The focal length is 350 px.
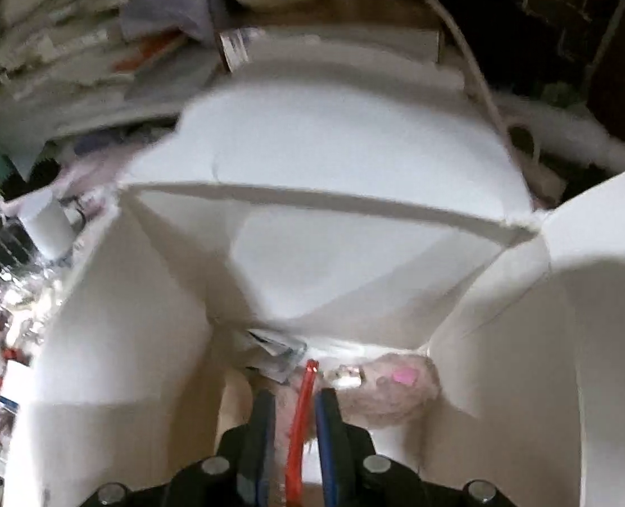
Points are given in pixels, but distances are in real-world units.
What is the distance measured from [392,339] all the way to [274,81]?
151 millimetres

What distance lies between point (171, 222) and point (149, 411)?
3.19 inches

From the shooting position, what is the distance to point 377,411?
0.554 feet

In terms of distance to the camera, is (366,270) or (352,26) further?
(352,26)

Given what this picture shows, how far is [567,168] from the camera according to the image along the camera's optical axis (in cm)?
24.4

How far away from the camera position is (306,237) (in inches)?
5.07

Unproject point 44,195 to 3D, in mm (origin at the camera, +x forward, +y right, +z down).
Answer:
(233, -232, -63)

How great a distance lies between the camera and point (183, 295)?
161 millimetres

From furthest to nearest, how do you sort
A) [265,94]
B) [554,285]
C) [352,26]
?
[352,26], [265,94], [554,285]

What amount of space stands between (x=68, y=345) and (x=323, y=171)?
102mm

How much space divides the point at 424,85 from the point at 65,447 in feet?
0.819

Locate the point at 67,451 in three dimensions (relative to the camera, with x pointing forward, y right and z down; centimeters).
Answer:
(7.8, -8.2, 6.2)

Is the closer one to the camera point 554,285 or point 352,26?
point 554,285

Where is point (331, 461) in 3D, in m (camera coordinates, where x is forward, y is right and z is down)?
(0.074, 0.005, 0.051)

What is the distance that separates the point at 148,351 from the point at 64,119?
0.925 ft

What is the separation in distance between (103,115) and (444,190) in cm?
29.8

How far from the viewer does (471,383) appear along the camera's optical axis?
5.32 inches

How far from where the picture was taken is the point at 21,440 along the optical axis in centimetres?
6.7

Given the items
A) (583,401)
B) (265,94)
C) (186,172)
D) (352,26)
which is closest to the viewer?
(583,401)

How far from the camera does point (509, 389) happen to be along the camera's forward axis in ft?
0.337

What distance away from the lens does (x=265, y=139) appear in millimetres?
114

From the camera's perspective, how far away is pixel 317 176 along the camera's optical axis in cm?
10.4

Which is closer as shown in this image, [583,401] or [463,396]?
[583,401]
